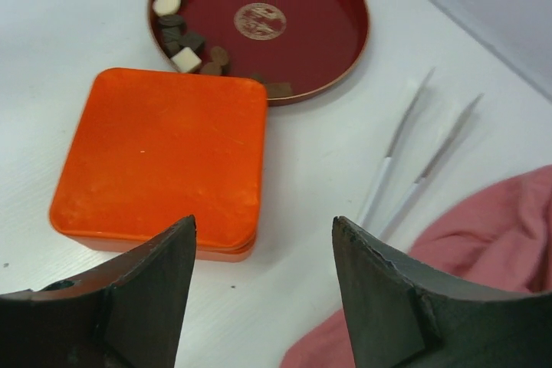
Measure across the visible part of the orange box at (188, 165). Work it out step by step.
True span ~ 18.2 cm
Edge pixels: (68, 154), (262, 172)
Apparent span = sqrt((262 - 68)**2 + (172 - 154)**2) = 195 px
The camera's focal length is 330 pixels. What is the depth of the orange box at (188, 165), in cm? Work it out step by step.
Depth = focal length * true span / apparent span = 330 * 18.2 / 195 = 30.8 cm
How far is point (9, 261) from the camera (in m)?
0.330
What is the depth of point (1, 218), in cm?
34.5
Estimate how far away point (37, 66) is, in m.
0.416
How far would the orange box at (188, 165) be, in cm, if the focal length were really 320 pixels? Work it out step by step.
Depth = focal length * true span / apparent span = 320 * 18.2 / 195 = 29.9 cm
